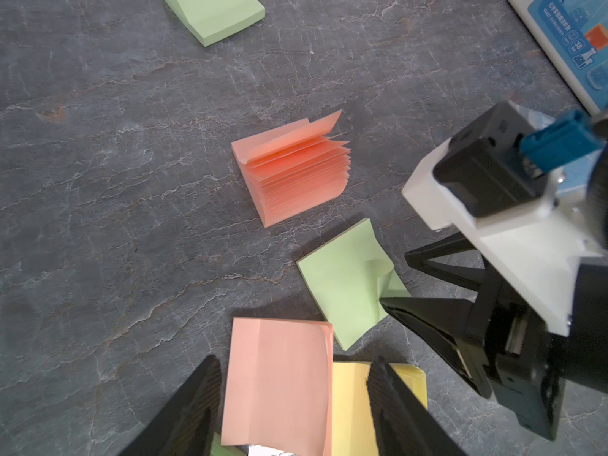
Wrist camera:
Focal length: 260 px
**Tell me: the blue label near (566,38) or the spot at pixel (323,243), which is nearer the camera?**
The spot at pixel (323,243) is in front.

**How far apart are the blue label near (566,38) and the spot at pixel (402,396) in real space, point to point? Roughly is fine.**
About 49 centimetres apart.

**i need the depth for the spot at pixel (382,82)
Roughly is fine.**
It's about 29 centimetres away.

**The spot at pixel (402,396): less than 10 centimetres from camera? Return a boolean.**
true

